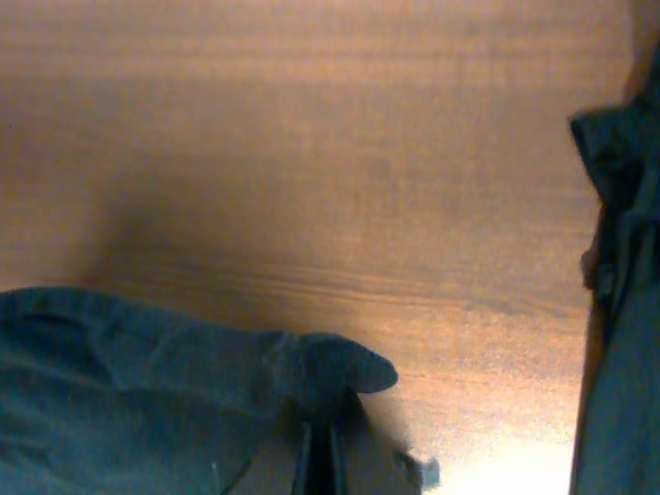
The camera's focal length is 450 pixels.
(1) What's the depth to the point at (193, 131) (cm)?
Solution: around 54.4 cm
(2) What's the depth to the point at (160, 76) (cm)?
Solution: around 56.9 cm
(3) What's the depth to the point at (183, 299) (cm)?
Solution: around 48.8 cm
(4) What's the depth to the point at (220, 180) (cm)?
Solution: around 52.5 cm
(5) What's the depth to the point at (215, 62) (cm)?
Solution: around 57.0 cm
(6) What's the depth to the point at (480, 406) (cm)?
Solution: around 44.5 cm
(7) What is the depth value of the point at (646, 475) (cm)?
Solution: around 40.3 cm
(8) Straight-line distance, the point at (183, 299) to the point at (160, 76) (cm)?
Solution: around 29.6 cm
